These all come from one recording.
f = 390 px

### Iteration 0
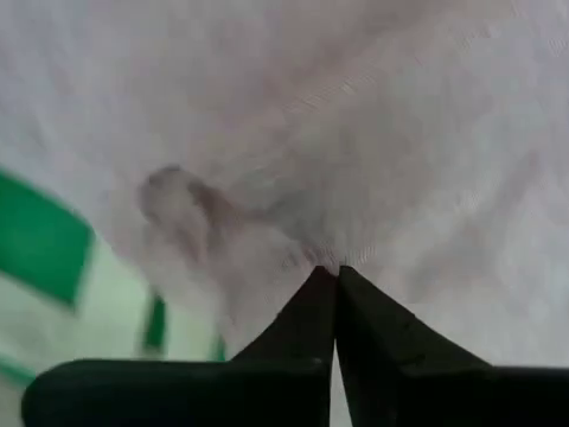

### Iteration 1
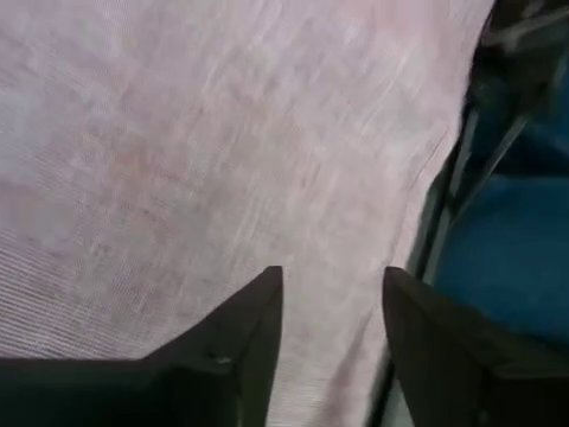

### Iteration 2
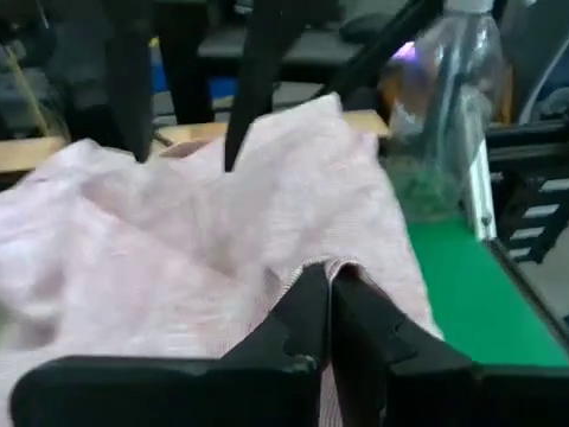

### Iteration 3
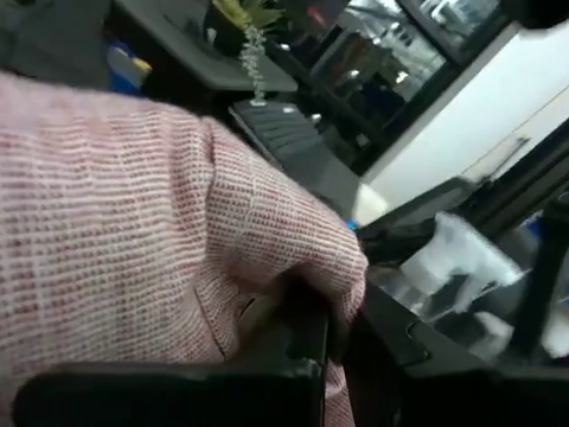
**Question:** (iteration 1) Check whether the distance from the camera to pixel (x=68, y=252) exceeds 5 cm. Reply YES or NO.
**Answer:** YES

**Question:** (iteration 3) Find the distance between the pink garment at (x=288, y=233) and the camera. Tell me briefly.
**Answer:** Roughly 8.1 cm from the viewpoint.


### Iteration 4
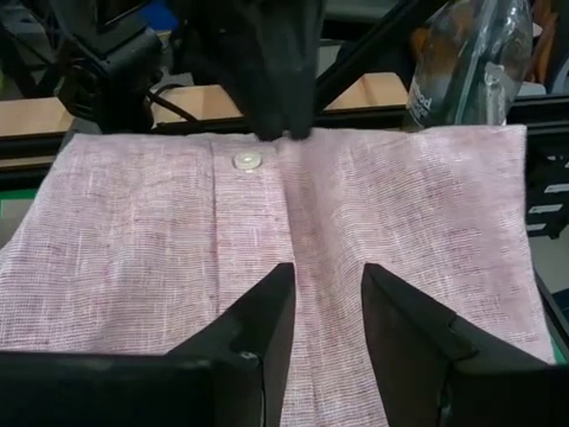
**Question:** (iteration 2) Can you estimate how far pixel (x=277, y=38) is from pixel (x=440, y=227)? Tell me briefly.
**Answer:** 32.4 cm

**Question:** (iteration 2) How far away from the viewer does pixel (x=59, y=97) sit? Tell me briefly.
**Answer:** Close to 32.1 cm.

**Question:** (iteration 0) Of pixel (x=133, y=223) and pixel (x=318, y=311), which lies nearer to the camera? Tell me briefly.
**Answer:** Pixel (x=318, y=311), by the look of it.

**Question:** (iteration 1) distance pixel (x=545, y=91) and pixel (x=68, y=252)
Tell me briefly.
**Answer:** Roughly 21.8 cm in a straight line.

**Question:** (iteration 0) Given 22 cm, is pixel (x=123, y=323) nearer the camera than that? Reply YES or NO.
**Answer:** YES

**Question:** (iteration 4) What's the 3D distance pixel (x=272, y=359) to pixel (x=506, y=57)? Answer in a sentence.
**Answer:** It comes to 33.0 cm.

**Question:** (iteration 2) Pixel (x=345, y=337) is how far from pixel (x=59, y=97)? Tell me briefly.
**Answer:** Somewhere around 33.6 cm.

